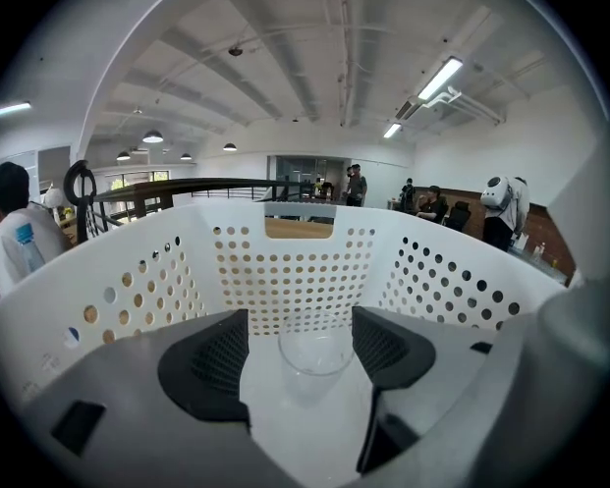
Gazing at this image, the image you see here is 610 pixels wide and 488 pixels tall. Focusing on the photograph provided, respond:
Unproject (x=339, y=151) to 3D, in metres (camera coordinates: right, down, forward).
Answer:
(1.339, -3.546, 5.018)

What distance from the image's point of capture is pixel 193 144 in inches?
206.60

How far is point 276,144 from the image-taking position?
16.898ft

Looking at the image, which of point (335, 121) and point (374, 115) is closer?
point (374, 115)

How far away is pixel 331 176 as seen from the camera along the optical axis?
574.3cm

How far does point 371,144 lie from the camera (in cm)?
466.8

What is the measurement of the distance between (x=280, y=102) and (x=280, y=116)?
1.023 meters

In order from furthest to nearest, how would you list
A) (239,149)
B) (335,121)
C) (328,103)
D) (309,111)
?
1. (239,149)
2. (335,121)
3. (309,111)
4. (328,103)

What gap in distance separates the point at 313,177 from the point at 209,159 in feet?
16.354

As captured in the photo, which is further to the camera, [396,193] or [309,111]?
[396,193]

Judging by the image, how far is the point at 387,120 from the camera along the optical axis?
356.5cm

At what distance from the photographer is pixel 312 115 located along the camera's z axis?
13.884 ft

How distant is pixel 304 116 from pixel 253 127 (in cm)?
213.7

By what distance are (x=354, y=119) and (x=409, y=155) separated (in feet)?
8.310

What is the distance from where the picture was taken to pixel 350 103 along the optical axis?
297.2 centimetres

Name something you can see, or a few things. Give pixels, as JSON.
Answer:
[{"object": "clear cup", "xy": [314, 352]}]

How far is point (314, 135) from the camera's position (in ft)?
16.010

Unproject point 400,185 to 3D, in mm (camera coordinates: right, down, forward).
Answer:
(3747, -2277, 4963)
